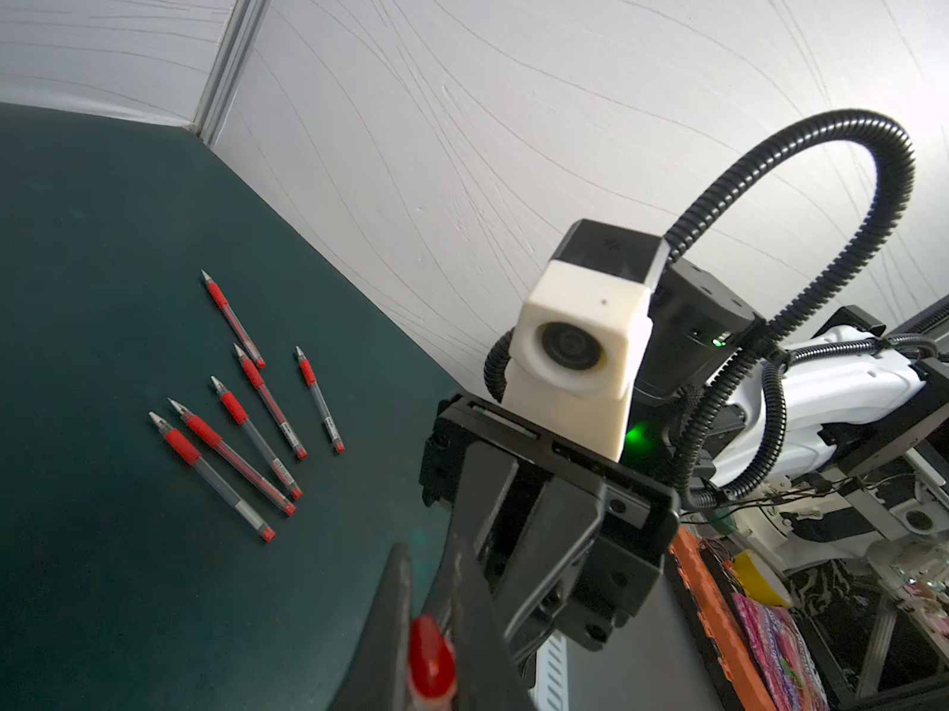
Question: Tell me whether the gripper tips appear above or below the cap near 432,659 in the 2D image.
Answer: In the 2D image, the gripper tips are above the cap near 432,659.

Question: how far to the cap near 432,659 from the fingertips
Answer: Something like 2.3 centimetres.

